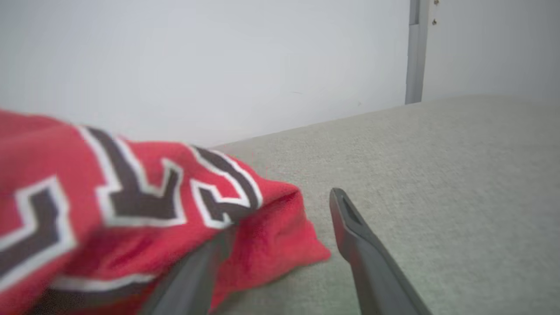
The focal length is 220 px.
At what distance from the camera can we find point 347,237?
0.263 feet

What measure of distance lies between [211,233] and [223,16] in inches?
18.23

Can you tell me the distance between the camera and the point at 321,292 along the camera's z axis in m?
0.139

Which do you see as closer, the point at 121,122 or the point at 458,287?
the point at 458,287

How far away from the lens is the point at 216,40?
43.9cm

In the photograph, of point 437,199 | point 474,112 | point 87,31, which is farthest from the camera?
point 87,31

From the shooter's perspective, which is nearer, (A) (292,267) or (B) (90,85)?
(A) (292,267)

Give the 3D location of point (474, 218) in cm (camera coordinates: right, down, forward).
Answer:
(14.2, 4.5, 15.2)

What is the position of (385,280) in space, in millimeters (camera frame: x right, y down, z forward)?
(30, 35, 61)

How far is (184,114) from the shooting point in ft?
1.687

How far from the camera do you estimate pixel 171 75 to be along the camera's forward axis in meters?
0.470

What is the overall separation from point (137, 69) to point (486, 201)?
1.972 ft

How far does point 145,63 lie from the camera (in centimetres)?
45.6

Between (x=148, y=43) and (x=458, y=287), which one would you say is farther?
(x=148, y=43)

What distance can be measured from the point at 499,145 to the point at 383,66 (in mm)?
314

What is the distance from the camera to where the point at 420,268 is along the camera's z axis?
0.136 meters

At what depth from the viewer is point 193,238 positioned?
7.2cm

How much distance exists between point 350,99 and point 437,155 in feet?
1.029

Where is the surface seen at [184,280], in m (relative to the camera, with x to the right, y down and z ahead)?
(-0.028, 0.036, 0.063)

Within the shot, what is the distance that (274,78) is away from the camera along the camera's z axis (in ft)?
1.563

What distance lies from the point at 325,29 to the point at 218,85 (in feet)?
0.836

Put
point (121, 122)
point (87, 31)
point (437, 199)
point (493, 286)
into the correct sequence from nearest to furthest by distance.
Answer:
1. point (493, 286)
2. point (437, 199)
3. point (87, 31)
4. point (121, 122)

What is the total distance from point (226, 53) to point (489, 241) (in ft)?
1.591
